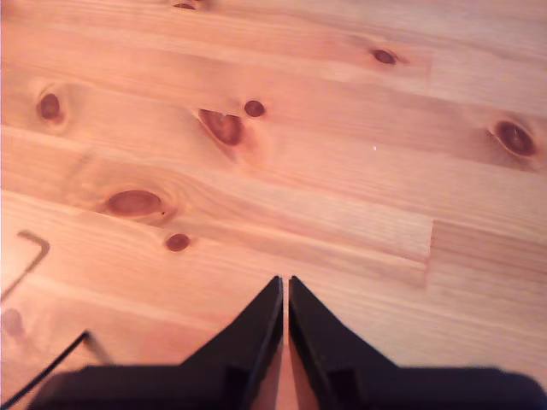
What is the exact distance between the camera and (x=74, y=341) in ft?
0.710

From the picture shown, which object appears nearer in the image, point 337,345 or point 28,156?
point 337,345

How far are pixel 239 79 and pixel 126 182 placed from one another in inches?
4.42

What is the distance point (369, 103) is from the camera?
0.276 metres

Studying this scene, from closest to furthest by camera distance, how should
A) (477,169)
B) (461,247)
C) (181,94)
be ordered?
(461,247) → (477,169) → (181,94)

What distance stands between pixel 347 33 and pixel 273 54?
6.1cm

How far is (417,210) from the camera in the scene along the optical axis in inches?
9.47

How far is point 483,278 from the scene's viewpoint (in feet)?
0.728

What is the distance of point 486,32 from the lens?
300mm

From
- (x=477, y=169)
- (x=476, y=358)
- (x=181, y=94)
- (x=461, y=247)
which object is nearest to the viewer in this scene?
(x=476, y=358)

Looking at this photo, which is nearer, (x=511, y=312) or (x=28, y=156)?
(x=511, y=312)

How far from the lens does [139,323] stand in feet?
0.719

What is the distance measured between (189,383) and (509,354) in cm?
20.9

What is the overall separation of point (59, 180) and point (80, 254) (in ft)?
0.190

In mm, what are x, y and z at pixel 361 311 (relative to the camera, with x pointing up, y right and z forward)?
(-58, 46, 217)

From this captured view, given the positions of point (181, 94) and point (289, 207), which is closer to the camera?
point (289, 207)

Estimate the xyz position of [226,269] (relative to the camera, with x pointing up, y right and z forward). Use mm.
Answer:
(-37, -32, 230)

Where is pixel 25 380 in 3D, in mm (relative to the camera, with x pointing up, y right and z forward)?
(-94, -137, 209)

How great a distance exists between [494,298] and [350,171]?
0.363ft

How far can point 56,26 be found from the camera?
32.2cm

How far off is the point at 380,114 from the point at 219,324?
0.176 meters

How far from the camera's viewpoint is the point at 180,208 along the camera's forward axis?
24.8 centimetres

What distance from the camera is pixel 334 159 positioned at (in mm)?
258
